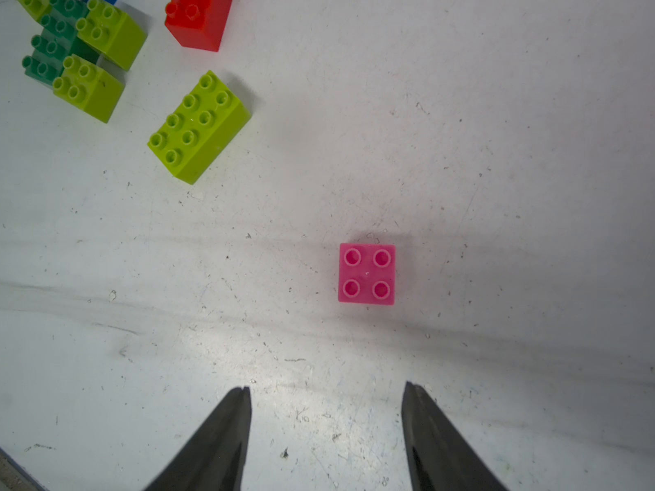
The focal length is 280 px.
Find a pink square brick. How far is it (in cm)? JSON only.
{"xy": [366, 274], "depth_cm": 15.7}
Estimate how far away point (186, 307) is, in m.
0.193
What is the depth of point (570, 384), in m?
0.154
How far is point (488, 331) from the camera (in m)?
0.163
